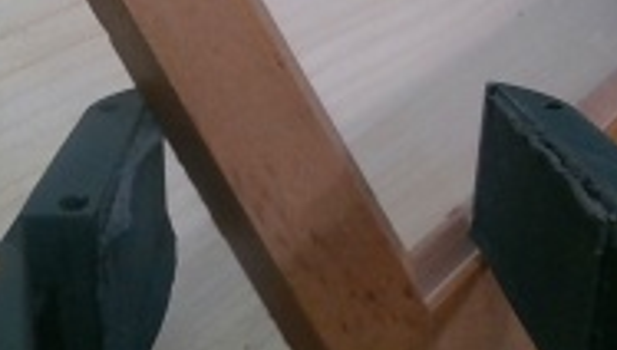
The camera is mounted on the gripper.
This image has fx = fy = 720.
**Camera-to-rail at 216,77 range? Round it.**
approximately 9 centimetres

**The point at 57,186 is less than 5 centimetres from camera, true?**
no

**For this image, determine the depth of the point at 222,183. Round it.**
approximately 8 centimetres

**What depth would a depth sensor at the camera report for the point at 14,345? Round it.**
approximately 6 centimetres

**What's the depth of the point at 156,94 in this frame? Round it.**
approximately 8 centimetres

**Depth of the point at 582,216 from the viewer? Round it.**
approximately 7 centimetres

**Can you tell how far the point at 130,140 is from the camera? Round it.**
approximately 8 centimetres

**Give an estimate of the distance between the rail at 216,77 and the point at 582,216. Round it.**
approximately 4 centimetres

